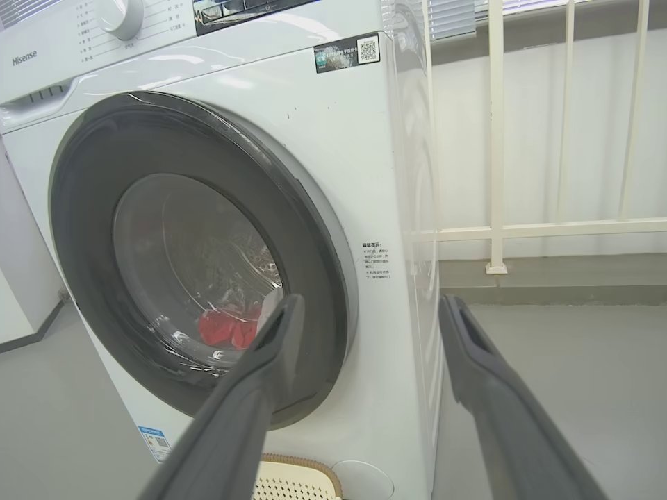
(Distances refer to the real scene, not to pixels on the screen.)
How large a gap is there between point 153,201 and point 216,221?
94 millimetres

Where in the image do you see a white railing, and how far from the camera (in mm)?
(496, 139), 996 mm

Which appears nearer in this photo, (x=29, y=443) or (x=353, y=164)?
(x=353, y=164)

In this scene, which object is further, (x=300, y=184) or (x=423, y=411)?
(x=423, y=411)

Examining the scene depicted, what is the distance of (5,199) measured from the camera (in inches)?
59.46

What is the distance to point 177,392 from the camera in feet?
1.83

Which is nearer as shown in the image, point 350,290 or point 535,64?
point 350,290

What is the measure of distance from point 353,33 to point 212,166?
20.3 cm

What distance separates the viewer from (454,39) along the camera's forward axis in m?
0.99

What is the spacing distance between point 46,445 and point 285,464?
0.78m

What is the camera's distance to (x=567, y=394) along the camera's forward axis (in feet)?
2.31

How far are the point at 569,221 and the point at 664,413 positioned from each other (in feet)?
2.13

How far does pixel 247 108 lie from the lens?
38.2 centimetres

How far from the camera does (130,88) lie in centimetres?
42.6

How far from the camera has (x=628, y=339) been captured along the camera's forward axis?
807mm

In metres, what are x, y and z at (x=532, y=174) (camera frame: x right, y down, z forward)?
(0.653, -0.249, 1.061)

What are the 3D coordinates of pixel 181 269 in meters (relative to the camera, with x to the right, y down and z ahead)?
(-0.265, 0.033, 0.612)

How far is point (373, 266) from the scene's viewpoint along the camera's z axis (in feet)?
1.30
